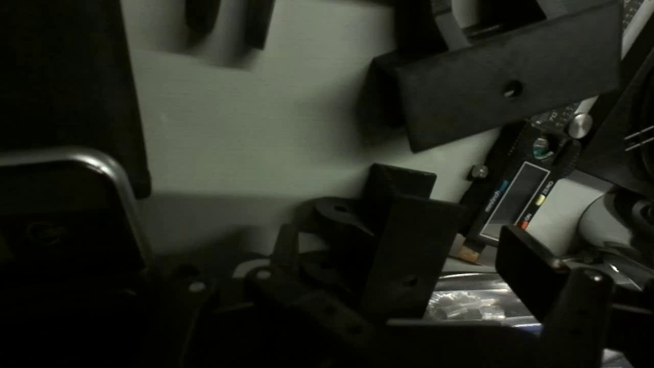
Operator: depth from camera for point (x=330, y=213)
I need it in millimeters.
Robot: Approx. 162 millimeters
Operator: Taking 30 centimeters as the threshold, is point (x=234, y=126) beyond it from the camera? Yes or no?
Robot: No
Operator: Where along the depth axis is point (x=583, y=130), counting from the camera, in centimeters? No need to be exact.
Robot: Approx. 17 centimeters
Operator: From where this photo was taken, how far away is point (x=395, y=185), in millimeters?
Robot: Approx. 148 millimeters
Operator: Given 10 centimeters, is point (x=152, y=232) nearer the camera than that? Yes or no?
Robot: No
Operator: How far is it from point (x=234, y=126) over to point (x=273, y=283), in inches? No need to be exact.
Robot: Approx. 3 inches
